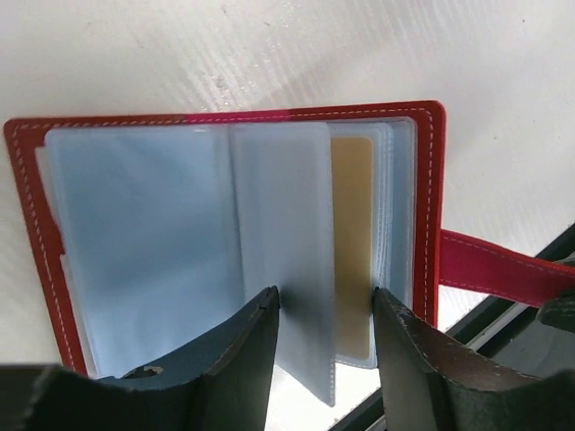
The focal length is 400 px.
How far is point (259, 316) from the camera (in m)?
0.115
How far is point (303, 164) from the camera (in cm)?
12.3
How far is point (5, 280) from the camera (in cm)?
14.2
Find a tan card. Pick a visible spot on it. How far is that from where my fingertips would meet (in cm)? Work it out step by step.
Where the fingertips would meet: at (324, 297), depth ≈ 14.9 cm
Tan card: at (352, 153), depth ≈ 12.1 cm
Forward = object depth − fingertip depth = 12.1 − 14.9 = -2.8 cm
Right of the fingertips ≈ 0.9 cm
Down from the fingertips ≈ -4.7 cm
Distance = √(forward² + right² + down²) = √((-2.8)² + 0.9² + (-4.7)²) = 5.5 cm
